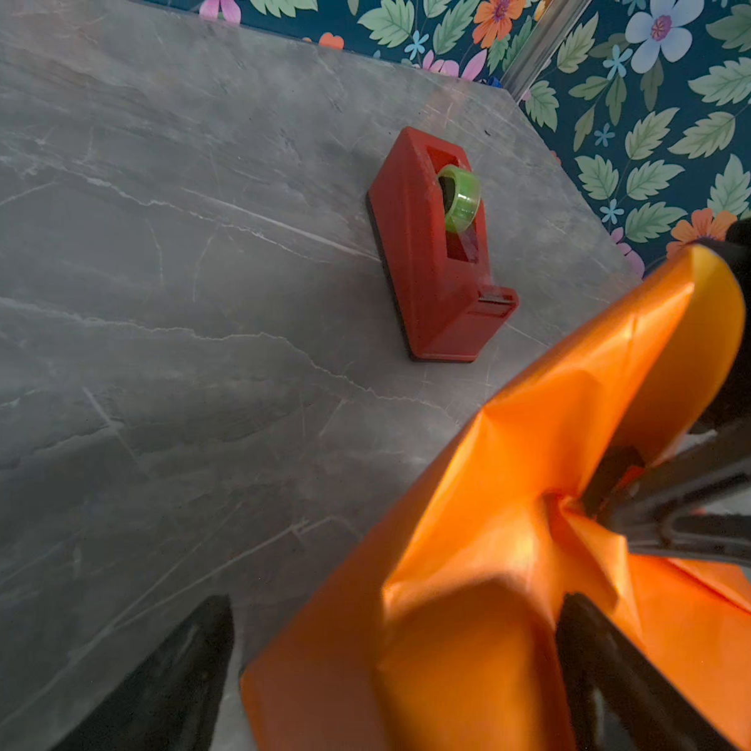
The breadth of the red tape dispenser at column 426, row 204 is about 0.08m.
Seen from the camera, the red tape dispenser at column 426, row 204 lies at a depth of 0.29m.
